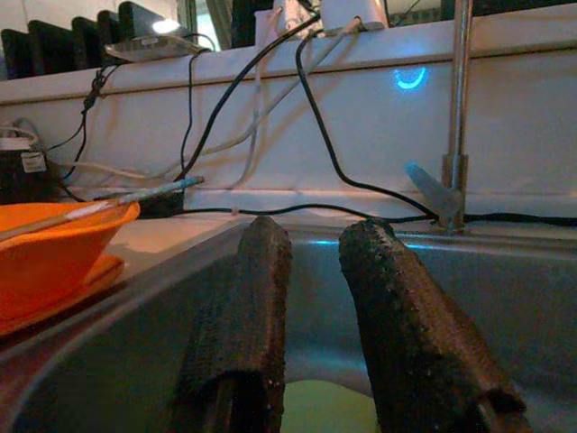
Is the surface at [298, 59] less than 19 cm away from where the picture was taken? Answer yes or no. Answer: no
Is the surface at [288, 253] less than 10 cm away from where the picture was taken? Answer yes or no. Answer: yes
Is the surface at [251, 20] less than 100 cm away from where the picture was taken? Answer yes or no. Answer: yes
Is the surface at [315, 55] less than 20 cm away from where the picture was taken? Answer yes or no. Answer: no
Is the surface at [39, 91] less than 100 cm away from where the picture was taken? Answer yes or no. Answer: yes
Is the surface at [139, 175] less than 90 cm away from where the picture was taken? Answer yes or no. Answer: yes
